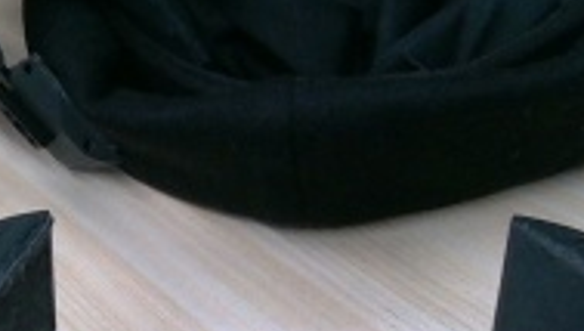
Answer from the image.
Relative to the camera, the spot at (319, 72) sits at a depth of 18.7 cm.
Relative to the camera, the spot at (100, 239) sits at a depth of 19.1 cm.
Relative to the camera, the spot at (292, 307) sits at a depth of 17.1 cm.
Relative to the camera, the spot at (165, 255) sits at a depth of 18.5 cm.
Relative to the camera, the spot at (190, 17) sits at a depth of 19.8 cm.
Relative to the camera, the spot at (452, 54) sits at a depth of 18.8 cm.
